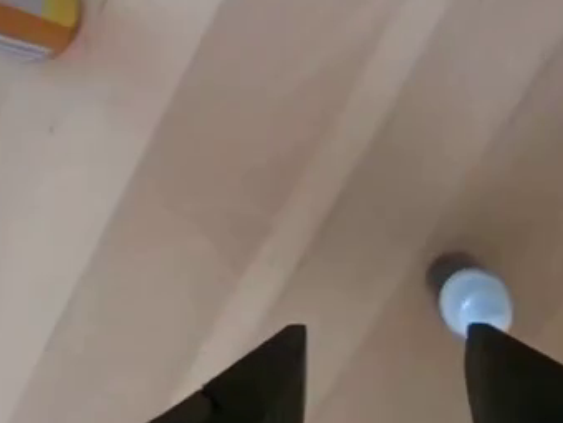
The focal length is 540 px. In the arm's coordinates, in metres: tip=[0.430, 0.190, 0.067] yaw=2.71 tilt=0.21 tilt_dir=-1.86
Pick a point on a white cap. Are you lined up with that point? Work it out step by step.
White cap: at (469, 304)
Going straight down, the gripper lands at: (362, 287)
Offset right in the image ≈ 0.027 m
Offset up in the image ≈ 0.003 m
Image right, in the arm's axes = (cos(yaw), sin(yaw)) = (cos(2.71), sin(2.71)) = (-0.908, 0.418)
Image up, in the arm's axes = (-sin(yaw), cos(yaw)) = (-0.418, -0.908)
Move = offset right · image right + offset up · image up = 0.027 · (-0.908, 0.418) + 0.003 · (-0.418, -0.908) = (-0.026, 0.009) m
Target = tip + move = (0.430, 0.190) + (-0.026, 0.009) = (0.404, 0.199) m
Distance to move = √((-0.026)² + 0.009²) = 0.028 m
Lined up (within 0.02 m)? 0.028 ≥ 0.02, so no
